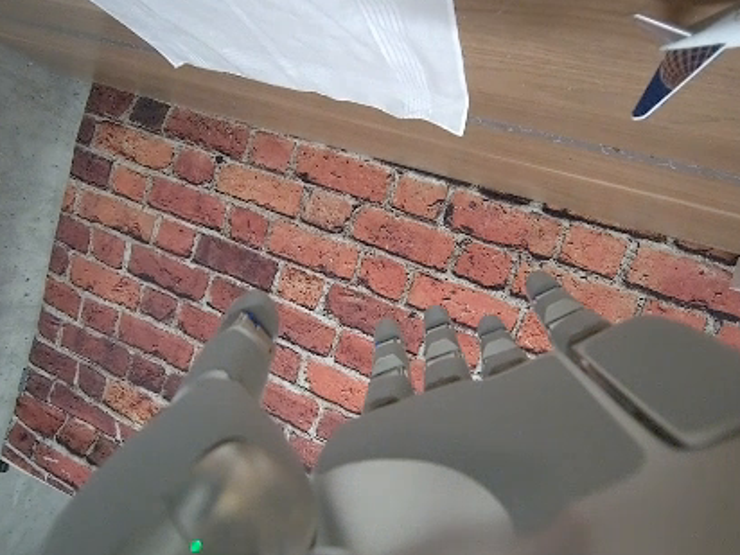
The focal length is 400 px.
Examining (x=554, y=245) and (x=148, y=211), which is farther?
(x=148, y=211)

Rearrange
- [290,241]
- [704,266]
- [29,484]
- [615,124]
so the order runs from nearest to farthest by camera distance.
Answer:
[615,124], [704,266], [290,241], [29,484]

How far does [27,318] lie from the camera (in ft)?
3.133

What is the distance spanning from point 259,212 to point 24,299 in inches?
25.60

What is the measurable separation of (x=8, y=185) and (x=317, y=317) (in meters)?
0.729

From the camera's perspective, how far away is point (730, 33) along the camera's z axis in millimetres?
162

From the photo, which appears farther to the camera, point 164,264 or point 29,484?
point 29,484

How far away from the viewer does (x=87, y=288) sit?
2.908ft

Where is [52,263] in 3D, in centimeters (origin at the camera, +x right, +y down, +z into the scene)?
(-70.7, -2.9, 91.3)

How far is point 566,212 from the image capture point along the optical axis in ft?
2.025

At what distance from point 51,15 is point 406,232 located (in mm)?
546

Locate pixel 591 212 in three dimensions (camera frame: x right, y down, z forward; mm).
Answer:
(328, -88, 582)

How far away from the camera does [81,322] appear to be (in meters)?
0.893

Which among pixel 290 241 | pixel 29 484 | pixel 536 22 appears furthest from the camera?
pixel 29 484

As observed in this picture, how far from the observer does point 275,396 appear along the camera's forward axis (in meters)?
0.756

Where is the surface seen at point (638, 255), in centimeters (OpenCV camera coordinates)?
(40.4, -3.0, 59.0)

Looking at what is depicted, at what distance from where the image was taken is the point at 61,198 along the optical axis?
91.8cm

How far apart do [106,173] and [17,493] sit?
0.831m

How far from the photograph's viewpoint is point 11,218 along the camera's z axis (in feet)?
2.936

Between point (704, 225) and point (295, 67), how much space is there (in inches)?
19.80

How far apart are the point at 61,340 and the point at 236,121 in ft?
1.995

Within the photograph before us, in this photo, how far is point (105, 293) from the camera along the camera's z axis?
0.872 m

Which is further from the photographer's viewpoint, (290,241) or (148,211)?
(148,211)
